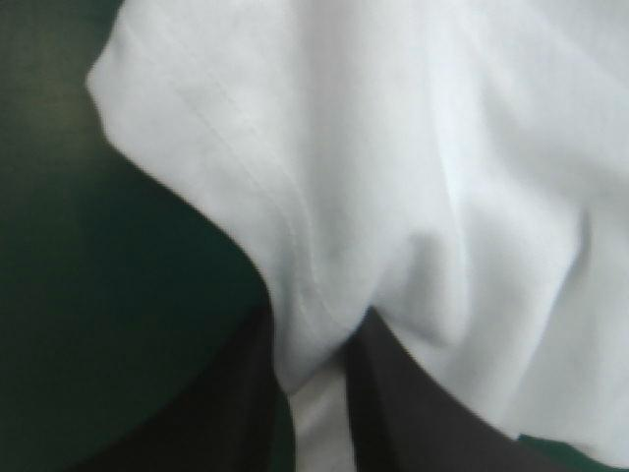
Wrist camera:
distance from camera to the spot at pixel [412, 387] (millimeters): 80
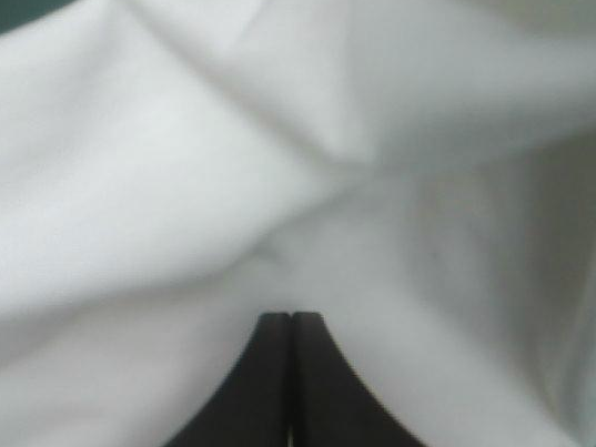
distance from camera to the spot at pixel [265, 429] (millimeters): 74
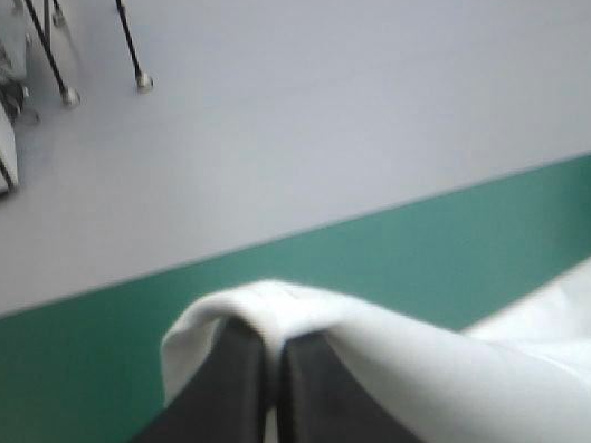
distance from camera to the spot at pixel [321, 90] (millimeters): 2387
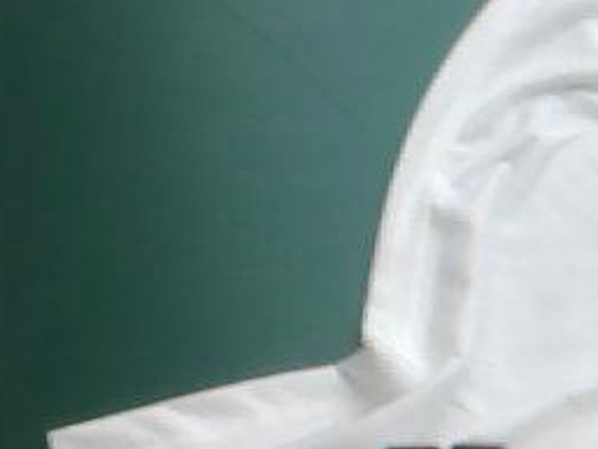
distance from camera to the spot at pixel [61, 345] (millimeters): 487
